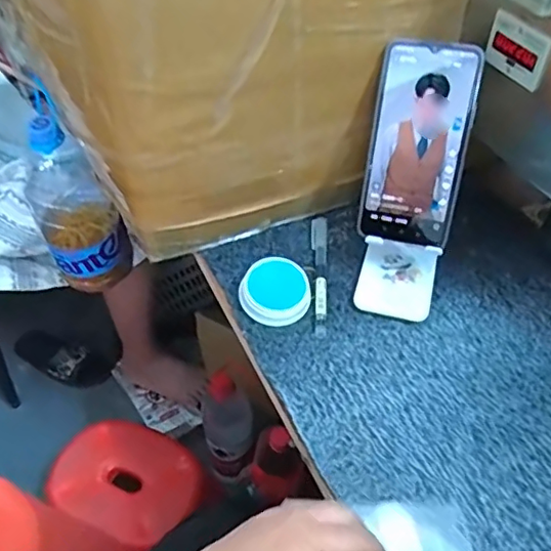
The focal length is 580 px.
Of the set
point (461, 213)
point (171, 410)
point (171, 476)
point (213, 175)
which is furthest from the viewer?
point (171, 410)

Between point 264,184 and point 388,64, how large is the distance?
0.147 m

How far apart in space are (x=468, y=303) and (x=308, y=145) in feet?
0.662

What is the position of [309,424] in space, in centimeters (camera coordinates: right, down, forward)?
(2.6, 11.4, 44.2)

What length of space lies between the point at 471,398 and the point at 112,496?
2.320ft

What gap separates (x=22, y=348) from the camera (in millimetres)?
1266

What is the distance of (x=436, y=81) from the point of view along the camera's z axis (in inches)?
18.07

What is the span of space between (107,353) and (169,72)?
0.905 metres

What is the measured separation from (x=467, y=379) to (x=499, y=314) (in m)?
0.079

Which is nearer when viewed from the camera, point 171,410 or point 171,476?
point 171,476

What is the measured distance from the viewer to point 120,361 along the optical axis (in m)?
1.213

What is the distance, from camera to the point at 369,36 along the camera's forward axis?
1.499 ft

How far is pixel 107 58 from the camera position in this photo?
43.1cm

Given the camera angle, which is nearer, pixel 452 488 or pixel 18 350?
pixel 452 488

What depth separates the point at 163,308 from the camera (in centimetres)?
122.5

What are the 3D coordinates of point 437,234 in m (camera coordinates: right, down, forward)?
(0.138, -0.035, 0.493)

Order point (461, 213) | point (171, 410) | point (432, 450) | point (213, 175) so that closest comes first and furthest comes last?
point (432, 450), point (213, 175), point (461, 213), point (171, 410)

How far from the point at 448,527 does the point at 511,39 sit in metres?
0.363

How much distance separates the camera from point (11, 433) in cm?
116.8

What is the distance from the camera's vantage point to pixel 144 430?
40.26 inches

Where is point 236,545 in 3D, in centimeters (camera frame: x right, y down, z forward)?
(-2.3, 15.9, 34.0)

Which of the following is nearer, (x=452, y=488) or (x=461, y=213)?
(x=452, y=488)

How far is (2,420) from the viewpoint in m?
1.175
